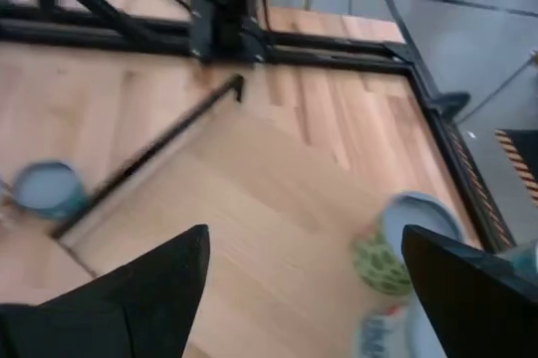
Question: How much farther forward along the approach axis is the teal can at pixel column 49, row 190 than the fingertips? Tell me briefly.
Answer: Approximately 241 mm.

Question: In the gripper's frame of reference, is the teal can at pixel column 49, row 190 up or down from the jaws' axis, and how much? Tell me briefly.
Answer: Shift 82 mm down.

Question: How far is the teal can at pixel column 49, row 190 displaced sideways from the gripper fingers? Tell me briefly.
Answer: Maybe 274 mm to the left.

